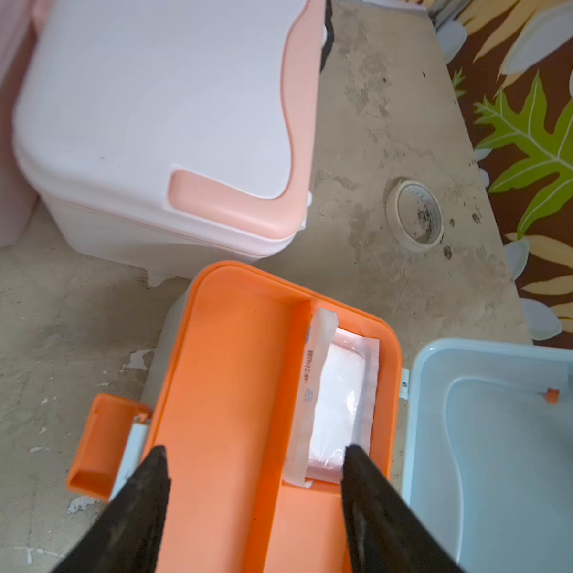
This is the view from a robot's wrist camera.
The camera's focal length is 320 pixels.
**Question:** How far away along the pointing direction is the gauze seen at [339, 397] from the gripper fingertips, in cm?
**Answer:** 10.7 centimeters forward.

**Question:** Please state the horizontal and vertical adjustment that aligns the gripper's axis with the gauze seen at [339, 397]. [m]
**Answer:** It's 0.058 meters right and 0.083 meters down in the gripper's frame.

